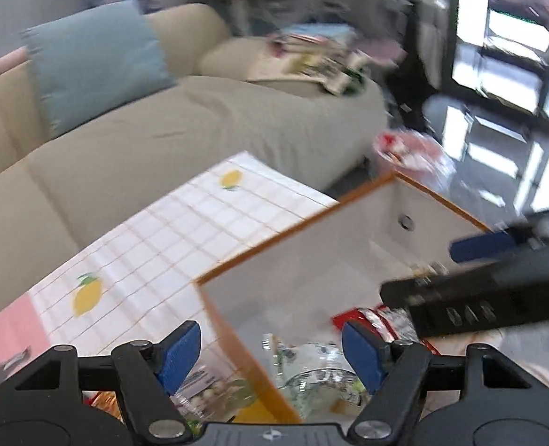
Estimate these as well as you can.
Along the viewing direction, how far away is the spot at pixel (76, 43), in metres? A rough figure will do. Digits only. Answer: 0.89
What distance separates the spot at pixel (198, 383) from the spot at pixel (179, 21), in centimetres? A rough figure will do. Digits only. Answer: 136
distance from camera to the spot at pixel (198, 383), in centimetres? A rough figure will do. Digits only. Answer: 33
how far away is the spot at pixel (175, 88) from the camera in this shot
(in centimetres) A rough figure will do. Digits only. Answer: 106
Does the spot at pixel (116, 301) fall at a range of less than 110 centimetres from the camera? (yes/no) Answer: yes
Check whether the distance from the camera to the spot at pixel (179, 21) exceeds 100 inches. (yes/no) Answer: no
